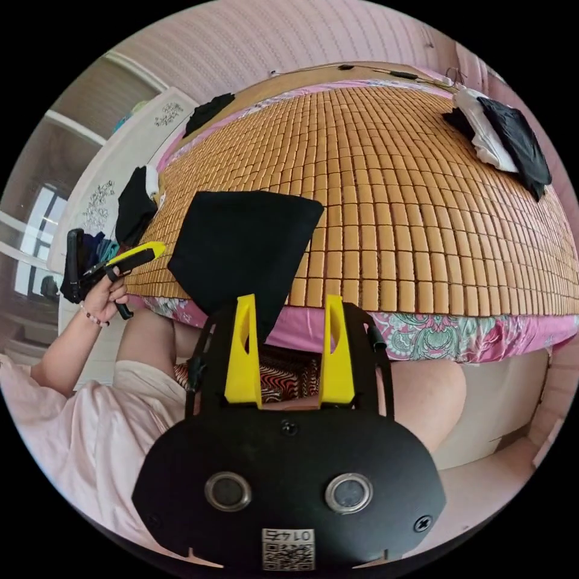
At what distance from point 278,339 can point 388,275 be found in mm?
205

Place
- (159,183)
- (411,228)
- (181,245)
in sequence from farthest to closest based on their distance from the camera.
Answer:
(159,183) → (181,245) → (411,228)

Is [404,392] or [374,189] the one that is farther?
[374,189]

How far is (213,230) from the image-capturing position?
31.3cm

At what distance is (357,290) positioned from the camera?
0.769 feet

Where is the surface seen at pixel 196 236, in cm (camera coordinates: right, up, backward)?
(-20.9, 13.0, -32.9)

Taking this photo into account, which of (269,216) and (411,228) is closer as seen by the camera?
(411,228)

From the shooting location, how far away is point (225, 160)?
1.514ft

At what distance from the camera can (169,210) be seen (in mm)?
551

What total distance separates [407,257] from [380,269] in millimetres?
46

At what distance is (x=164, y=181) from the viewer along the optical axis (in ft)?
2.102

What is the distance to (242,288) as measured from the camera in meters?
0.266

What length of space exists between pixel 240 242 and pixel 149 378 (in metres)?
0.393

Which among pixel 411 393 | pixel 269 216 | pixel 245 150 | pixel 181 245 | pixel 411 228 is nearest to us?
pixel 411 393

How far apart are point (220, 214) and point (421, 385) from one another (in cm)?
45.6

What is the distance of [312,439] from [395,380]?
22.9cm

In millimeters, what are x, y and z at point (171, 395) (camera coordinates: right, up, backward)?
(-285, -240, -302)

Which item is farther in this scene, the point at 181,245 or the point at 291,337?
the point at 181,245

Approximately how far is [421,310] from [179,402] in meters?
0.516

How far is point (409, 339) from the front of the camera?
0.690 ft

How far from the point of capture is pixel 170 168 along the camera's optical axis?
2.437 ft

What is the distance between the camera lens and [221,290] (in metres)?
0.282

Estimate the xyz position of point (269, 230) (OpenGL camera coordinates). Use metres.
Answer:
(-0.036, 0.107, -0.267)
